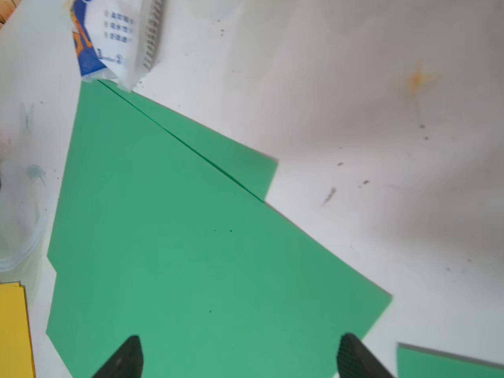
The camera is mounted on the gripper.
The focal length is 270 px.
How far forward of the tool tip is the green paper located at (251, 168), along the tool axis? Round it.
Approximately 4 inches.
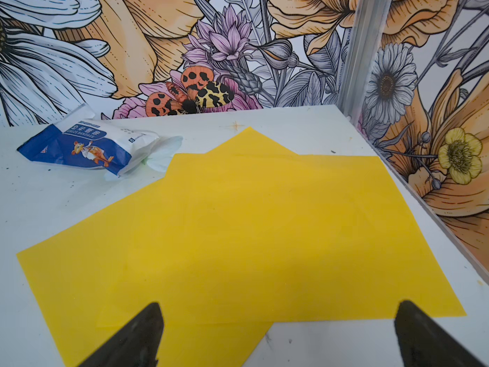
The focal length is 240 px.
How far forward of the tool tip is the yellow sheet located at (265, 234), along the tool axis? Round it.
Approximately 5 inches.
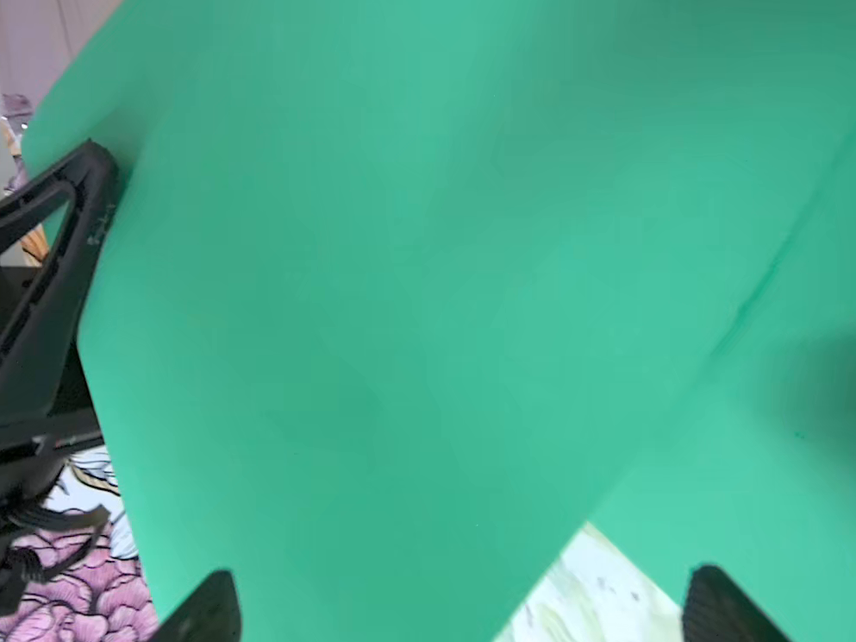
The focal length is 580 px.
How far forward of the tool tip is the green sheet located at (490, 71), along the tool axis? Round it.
Approximately 3 inches.
